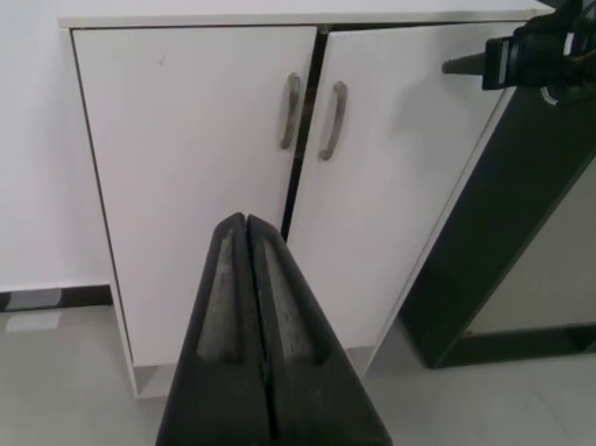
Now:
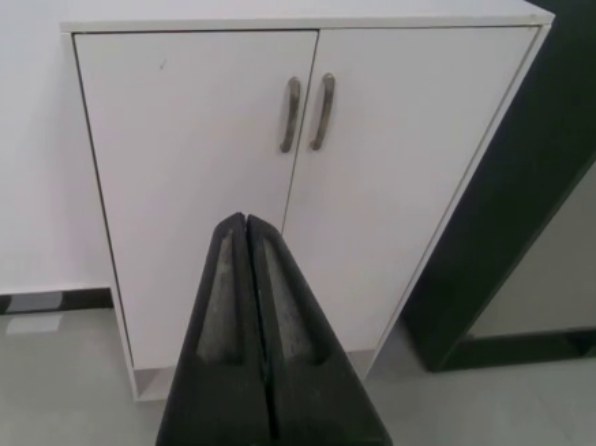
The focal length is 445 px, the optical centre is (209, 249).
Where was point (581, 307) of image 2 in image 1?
[580, 304]
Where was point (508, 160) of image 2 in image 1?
[507, 156]
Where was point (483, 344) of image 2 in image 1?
[482, 340]
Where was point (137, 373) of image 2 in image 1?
[136, 370]
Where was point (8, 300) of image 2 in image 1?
[8, 298]
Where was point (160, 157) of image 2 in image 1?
[159, 155]
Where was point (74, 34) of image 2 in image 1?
[72, 30]
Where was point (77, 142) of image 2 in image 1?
[75, 139]
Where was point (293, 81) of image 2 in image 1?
[293, 77]
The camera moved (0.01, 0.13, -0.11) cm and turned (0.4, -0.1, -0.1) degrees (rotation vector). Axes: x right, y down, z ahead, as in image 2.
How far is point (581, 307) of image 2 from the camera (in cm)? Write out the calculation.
Match in image 1: (580, 304)
Lens distortion: too large to triangulate
Depth by eye ≈ 106.6 cm
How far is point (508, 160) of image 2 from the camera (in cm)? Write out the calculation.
Match in image 1: (507, 156)
Lens distortion: small
With the camera's turn undone = (507, 156) rotated by (-0.4, 0.1, 0.1) degrees = (508, 160)
Parallax in x = 508 − 508 = 0 px, too small to triangulate
Depth by eye ≈ 87.1 cm
